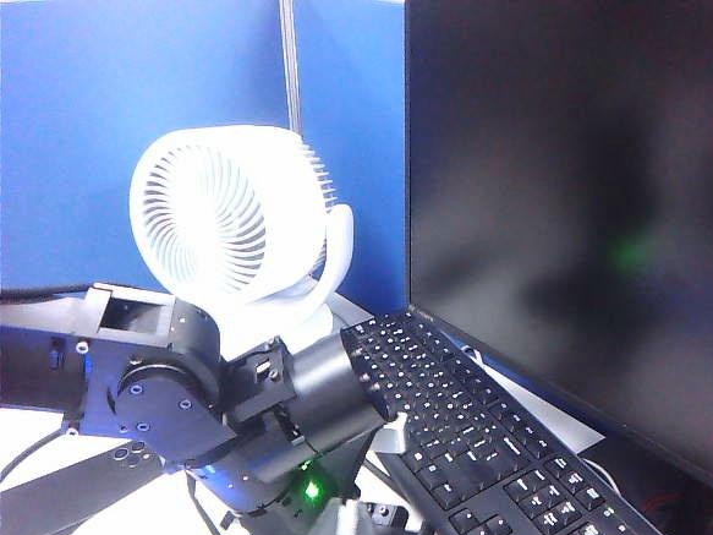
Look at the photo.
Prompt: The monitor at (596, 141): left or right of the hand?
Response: Right

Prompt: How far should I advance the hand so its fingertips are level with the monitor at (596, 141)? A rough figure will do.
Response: About 28 cm

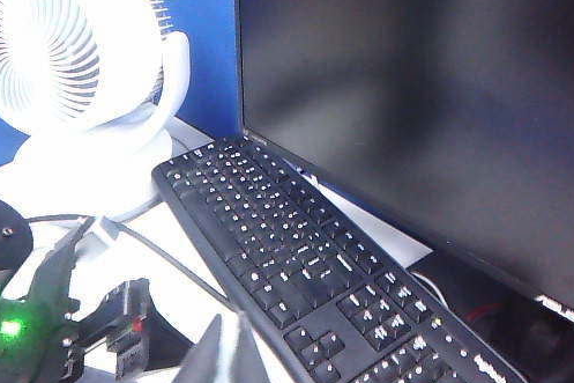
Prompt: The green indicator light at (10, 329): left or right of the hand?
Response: Left

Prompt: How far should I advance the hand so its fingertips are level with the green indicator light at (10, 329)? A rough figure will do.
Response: About 14 cm

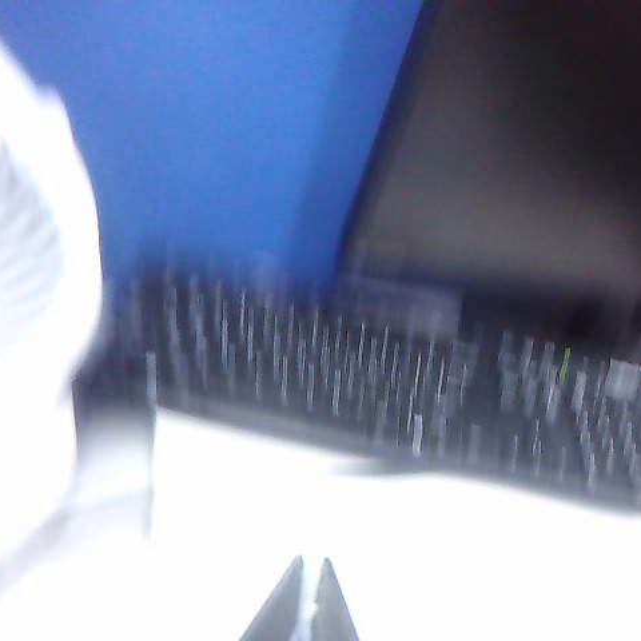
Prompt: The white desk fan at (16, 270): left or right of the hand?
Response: Left

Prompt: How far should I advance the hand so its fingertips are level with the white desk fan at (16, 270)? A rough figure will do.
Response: About 16 cm

